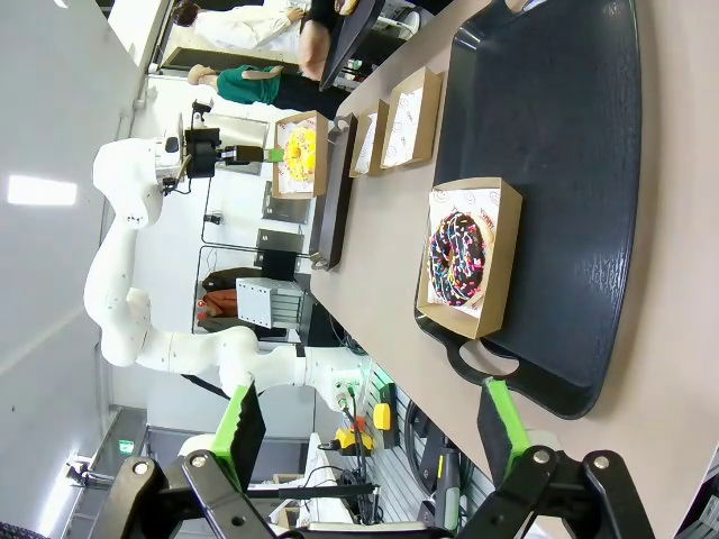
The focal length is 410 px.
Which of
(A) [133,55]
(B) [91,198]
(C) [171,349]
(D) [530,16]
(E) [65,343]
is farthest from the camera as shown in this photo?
(A) [133,55]

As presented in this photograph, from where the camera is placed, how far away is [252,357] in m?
1.025

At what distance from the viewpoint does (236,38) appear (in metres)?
2.228

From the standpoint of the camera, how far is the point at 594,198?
0.268 metres

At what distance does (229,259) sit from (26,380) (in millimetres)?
2684

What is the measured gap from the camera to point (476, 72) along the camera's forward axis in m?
0.441

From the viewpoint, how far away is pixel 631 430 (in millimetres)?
216

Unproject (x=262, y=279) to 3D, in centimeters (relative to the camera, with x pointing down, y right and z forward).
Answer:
(0.3, -60.4, 245.3)

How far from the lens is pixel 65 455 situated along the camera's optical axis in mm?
2776

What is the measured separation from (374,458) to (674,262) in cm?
92.4

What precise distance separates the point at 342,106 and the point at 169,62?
4582 millimetres

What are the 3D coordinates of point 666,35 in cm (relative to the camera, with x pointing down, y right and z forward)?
(-17.5, 22.0, 19.3)

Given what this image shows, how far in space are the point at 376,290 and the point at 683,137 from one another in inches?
21.85

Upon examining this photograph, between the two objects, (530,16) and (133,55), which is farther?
(133,55)

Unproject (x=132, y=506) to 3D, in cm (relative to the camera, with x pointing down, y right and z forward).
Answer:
(5.5, -5.5, 7.6)

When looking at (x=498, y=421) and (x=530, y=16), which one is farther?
(x=530, y=16)

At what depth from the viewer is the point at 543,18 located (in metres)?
0.322

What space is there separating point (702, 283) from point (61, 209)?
380.1 cm

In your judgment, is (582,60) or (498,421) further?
(582,60)

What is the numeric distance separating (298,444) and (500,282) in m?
4.804

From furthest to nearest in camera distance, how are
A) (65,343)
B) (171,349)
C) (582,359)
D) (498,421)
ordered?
1. (65,343)
2. (171,349)
3. (582,359)
4. (498,421)

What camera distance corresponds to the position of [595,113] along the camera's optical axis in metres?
0.266

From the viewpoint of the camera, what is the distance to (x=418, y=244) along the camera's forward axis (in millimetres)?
571
